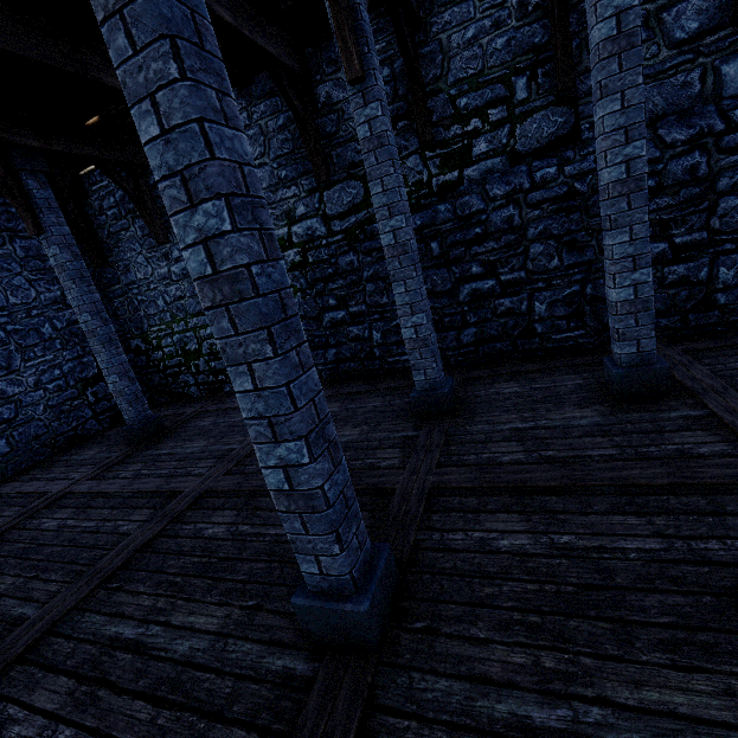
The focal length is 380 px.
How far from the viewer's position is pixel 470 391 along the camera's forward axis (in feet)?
19.2

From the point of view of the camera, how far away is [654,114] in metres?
5.40

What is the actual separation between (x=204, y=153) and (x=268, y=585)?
305 cm

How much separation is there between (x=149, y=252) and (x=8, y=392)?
421cm

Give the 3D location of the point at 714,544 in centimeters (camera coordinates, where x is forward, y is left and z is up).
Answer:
(243, -223, -113)

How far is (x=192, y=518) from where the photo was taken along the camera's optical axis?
172 inches

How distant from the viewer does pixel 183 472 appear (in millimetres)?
5721

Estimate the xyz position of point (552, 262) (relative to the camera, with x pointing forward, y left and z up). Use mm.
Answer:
(6035, -2913, 1690)

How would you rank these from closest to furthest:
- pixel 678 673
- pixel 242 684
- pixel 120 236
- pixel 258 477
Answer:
1. pixel 678 673
2. pixel 242 684
3. pixel 258 477
4. pixel 120 236

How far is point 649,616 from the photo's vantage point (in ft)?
6.94

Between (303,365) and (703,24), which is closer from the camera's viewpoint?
(303,365)

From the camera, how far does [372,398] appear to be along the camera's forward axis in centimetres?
667

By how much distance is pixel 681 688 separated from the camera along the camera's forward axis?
1777 mm

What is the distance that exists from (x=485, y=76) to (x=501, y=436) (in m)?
5.60

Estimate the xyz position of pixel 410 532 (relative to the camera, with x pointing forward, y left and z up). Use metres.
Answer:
(3.19, -0.35, -1.38)

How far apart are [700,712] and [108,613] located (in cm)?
410

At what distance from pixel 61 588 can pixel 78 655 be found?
3.96 ft

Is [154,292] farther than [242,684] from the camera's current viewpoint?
Yes

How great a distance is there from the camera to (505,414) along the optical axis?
4871 mm

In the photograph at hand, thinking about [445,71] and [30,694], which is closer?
[30,694]

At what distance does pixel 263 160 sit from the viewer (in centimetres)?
757

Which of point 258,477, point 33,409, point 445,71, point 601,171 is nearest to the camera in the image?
point 601,171

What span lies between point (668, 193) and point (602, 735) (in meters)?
6.34
